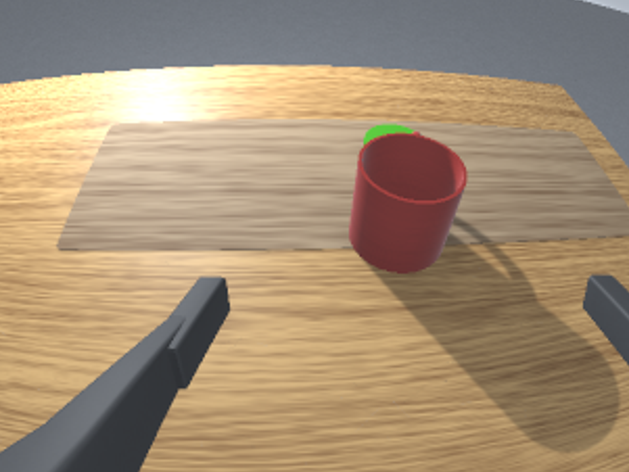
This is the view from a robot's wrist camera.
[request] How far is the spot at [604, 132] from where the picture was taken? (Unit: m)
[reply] 2.019 m
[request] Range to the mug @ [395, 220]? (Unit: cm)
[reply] 32.3 cm
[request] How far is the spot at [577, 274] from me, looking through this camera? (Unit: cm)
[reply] 36.7 cm
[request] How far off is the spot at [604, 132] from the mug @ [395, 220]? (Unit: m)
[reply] 2.349 m
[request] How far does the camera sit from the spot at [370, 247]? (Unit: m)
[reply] 0.358 m
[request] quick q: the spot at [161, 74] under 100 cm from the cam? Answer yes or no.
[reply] yes
